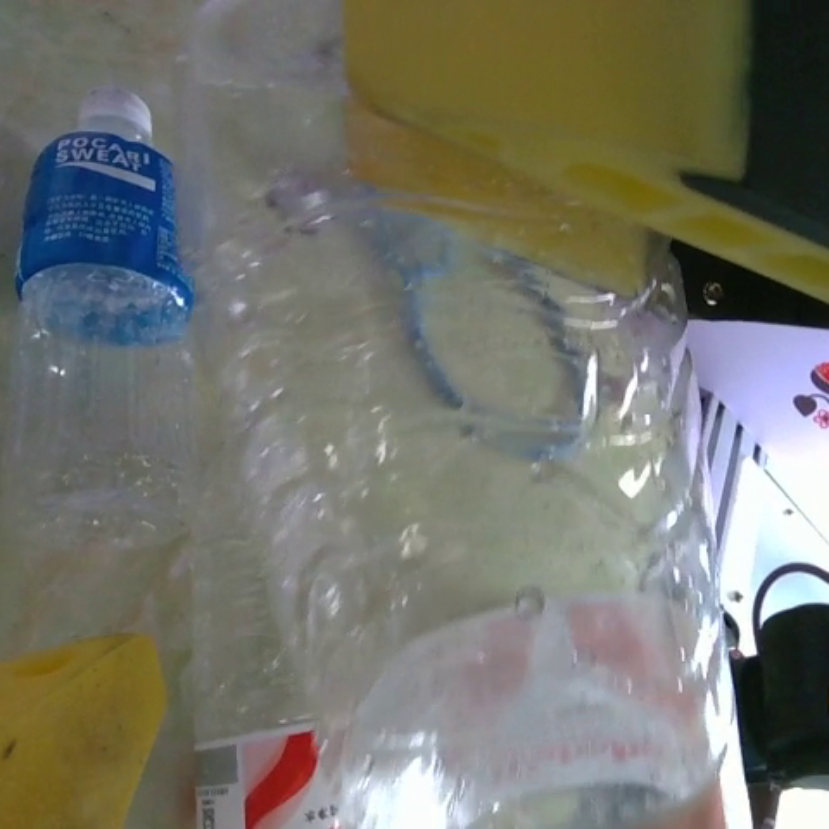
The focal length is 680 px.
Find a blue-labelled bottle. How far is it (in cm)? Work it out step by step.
Pixel: (101, 430)
Edges: (97, 550), (102, 89)
Size in the image = sqrt((102 - 97)^2 + (550 - 89)^2) = 461 px
Real size ≈ 20.8 cm
Distance = focal length * real size / size in the image = 680 * 20.8 / 461 = 30.7 cm
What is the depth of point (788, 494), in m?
0.693
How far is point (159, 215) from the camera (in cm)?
27.9
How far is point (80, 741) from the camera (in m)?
0.076
